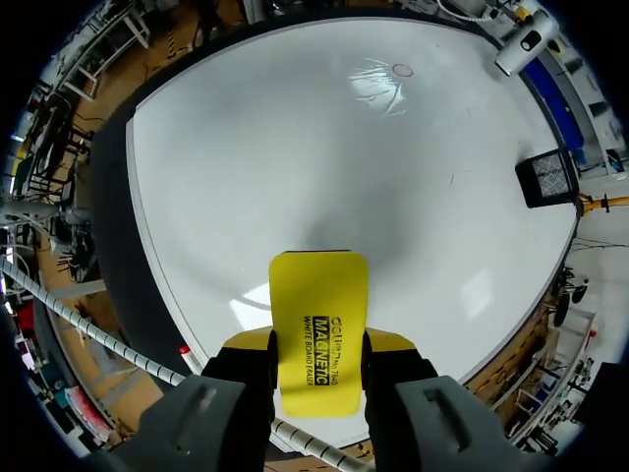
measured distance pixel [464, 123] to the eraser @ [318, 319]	29.0 centimetres
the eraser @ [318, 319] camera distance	9.5 centimetres
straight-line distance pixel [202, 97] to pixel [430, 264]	32.4 centimetres
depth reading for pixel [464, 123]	19.2 centimetres
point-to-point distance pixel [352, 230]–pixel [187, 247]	16.2 centimetres
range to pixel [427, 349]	18.8 centimetres
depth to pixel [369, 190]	18.5 centimetres
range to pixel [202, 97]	17.8 centimetres
